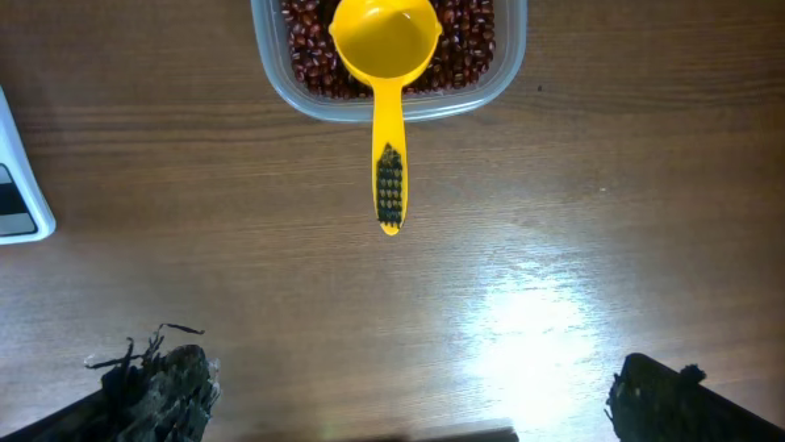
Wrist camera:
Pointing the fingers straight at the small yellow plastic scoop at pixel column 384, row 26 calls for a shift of 2.3 cm to the left and 6.8 cm up.
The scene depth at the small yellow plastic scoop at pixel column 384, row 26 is 27.4 cm.
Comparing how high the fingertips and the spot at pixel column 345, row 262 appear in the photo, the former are lower.
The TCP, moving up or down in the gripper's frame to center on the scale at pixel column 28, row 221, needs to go 6.5 cm down.
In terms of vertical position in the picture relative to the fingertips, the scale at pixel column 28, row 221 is further up.
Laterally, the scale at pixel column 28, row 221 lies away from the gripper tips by 29.3 cm to the left.
